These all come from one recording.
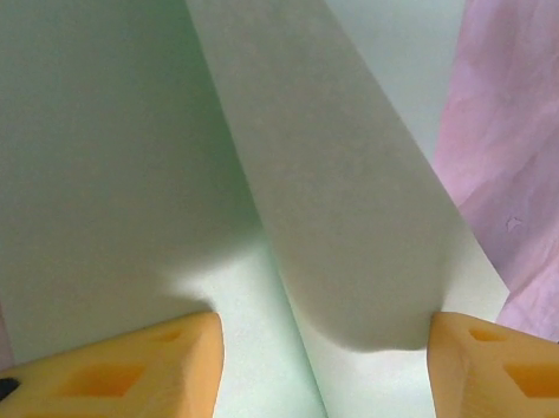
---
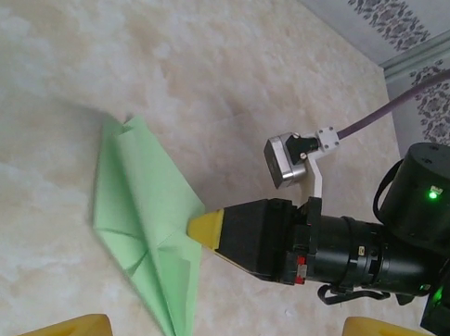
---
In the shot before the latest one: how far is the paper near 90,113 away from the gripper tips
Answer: Approx. 6.0 centimetres.
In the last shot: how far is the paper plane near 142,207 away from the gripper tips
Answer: Approx. 22.0 centimetres.
